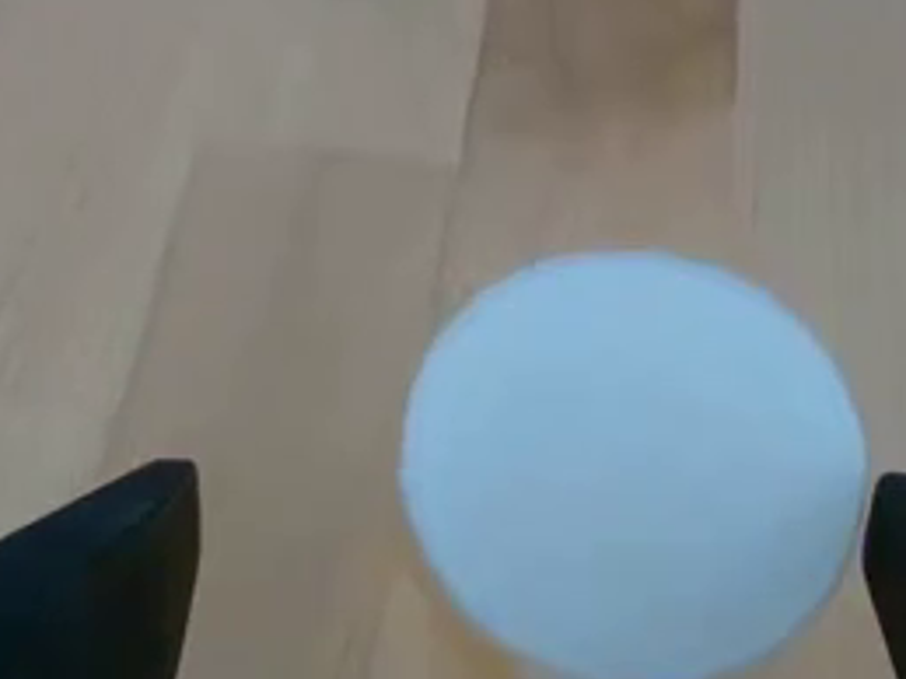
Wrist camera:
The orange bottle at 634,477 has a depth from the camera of 11 centimetres.
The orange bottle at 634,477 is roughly 5 centimetres across.
